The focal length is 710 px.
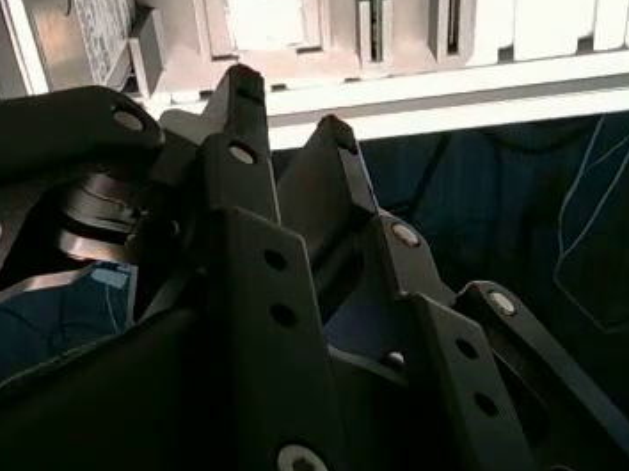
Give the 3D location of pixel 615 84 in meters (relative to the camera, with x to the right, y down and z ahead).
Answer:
(0.159, -0.081, 0.386)

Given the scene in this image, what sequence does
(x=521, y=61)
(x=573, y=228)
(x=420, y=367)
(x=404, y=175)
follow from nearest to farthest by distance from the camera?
(x=420, y=367) → (x=521, y=61) → (x=404, y=175) → (x=573, y=228)

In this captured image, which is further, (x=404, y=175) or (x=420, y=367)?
(x=404, y=175)

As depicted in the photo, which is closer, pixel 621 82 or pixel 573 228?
pixel 621 82

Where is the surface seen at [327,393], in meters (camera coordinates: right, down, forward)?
(0.001, 0.017, 0.078)

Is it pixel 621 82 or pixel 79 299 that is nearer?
pixel 621 82

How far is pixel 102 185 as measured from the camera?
0.352 ft

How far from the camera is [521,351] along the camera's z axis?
0.12 m

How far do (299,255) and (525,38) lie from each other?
12.18 inches

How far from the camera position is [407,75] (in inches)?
14.97

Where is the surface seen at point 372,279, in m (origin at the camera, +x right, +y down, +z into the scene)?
(0.009, 0.007, 0.114)

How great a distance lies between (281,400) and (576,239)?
1537 mm

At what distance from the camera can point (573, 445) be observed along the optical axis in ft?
0.34

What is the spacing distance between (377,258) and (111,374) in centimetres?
5.3

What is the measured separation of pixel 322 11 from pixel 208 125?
22.6cm

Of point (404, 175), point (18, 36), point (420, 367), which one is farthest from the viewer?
point (404, 175)

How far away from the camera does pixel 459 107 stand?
15.33 inches

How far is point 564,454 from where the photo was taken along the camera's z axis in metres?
0.10

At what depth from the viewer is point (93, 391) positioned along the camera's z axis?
72 millimetres

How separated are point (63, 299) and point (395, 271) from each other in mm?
1538

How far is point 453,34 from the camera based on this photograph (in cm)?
33.7

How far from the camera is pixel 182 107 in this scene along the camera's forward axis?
15.15 inches

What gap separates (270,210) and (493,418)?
4.3cm
